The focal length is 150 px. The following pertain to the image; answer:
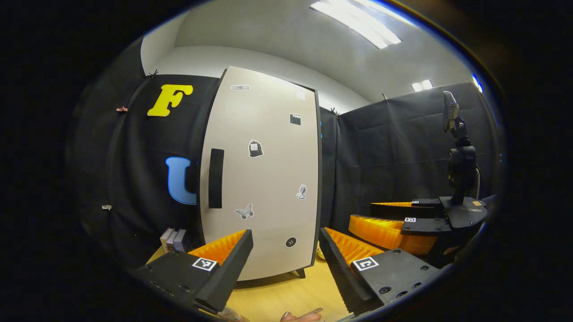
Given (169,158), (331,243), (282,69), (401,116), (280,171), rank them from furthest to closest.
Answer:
(282,69), (401,116), (169,158), (280,171), (331,243)

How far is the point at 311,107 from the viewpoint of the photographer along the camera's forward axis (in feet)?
1.630

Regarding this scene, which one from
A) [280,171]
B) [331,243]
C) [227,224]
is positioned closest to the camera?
[331,243]

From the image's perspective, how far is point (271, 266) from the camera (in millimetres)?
348

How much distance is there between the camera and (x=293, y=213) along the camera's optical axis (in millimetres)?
410

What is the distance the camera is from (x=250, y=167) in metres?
0.381

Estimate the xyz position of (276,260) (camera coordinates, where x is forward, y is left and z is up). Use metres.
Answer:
(0.360, 0.029, -0.353)

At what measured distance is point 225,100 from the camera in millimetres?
376

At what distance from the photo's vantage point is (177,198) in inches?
24.94

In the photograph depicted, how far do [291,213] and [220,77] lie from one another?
1.246 meters

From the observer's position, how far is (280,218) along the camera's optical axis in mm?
393

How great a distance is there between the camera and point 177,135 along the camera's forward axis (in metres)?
0.681

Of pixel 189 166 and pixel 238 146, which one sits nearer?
pixel 238 146

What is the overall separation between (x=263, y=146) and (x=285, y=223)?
0.271m

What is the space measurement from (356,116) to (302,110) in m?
1.164

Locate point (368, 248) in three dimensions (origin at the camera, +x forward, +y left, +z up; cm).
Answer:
(7.7, -6.4, -7.5)

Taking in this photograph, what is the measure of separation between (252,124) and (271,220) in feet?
1.065

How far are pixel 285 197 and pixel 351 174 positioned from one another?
109.7 cm

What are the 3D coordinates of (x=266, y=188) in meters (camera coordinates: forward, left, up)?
(0.389, 0.053, -0.081)

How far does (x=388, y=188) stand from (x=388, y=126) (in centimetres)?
61.3

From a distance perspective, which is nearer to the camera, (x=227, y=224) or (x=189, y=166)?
(x=227, y=224)

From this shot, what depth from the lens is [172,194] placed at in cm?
62.2

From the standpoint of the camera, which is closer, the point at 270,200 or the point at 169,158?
the point at 270,200
